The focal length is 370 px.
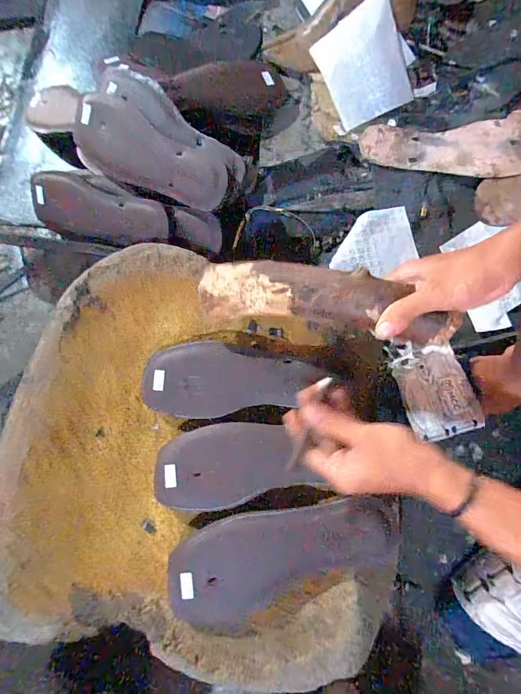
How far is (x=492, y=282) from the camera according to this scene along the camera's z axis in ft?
1.045

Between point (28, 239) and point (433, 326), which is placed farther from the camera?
point (28, 239)

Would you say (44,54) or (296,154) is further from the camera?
(44,54)

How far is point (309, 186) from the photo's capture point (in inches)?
21.71

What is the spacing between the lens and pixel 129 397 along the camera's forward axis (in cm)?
45.6

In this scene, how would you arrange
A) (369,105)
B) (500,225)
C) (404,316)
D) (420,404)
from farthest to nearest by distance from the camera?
(369,105) > (500,225) > (420,404) > (404,316)

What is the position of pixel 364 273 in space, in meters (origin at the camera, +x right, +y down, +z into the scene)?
(0.101, -0.072, 0.353)

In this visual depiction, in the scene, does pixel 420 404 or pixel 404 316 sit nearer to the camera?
pixel 404 316

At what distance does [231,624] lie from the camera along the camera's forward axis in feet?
1.278

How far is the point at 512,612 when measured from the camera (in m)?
0.385

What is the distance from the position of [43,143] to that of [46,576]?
646 millimetres

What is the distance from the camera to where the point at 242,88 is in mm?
563

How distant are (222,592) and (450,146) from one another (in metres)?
0.654

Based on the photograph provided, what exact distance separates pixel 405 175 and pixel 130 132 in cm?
38.7

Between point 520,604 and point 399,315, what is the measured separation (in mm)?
334

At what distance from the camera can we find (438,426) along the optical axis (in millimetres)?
430

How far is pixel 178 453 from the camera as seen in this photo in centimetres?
42.5

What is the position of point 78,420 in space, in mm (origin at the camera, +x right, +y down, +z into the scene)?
(-219, 88, 439)

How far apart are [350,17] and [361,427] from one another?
0.589 m

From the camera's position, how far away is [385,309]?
34.0 cm

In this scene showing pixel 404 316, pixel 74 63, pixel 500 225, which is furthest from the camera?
pixel 74 63

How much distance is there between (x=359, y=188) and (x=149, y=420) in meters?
0.446

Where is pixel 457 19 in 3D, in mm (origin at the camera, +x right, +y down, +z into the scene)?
(317, -529, 589)
